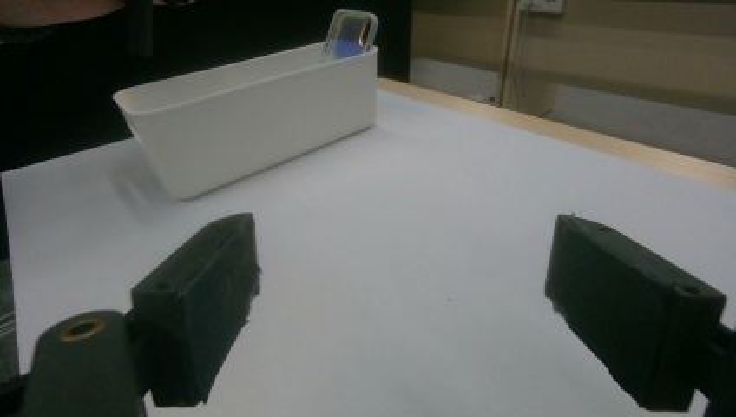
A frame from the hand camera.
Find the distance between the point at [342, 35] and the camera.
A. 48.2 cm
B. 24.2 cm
A. 48.2 cm
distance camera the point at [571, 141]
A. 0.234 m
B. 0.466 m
B. 0.466 m
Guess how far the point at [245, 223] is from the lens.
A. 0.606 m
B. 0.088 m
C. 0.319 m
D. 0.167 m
B. 0.088 m
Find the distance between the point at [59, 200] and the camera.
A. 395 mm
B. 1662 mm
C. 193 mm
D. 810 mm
A. 395 mm
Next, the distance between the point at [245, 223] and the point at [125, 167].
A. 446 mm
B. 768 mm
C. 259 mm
A. 446 mm
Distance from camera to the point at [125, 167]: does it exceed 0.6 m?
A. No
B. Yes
A. No
